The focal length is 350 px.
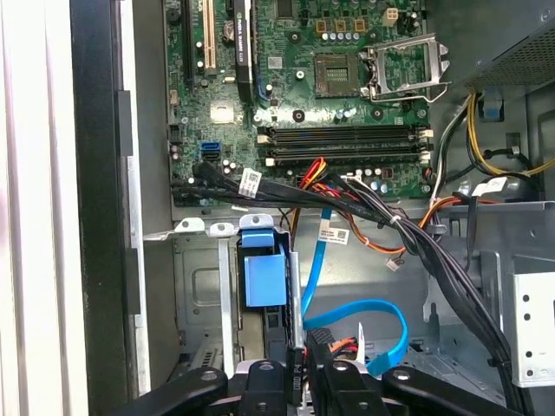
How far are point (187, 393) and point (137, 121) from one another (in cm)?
12.7

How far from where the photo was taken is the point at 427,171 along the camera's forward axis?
31.9cm

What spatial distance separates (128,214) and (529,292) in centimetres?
21.1

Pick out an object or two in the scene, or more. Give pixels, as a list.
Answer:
- connector [318,337]
- flat blue data wire [357,308]

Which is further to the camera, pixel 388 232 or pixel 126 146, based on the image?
pixel 388 232

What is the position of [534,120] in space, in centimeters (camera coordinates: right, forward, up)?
(25.7, 33.8, 9.1)

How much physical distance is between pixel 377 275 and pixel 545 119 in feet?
0.726

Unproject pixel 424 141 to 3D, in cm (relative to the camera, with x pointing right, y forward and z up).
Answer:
(13.6, 31.3, 6.4)

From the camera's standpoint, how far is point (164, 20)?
31.6cm

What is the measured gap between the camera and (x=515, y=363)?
0.184m

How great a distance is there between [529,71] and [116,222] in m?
0.323

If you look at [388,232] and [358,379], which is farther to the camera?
[388,232]

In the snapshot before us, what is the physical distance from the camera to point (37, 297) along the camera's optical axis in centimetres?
32.8

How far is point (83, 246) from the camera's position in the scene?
157 millimetres

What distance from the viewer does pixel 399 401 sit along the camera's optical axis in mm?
104

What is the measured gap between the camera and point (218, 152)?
12.31 inches

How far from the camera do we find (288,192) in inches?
9.74

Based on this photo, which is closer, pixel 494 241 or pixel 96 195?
pixel 96 195
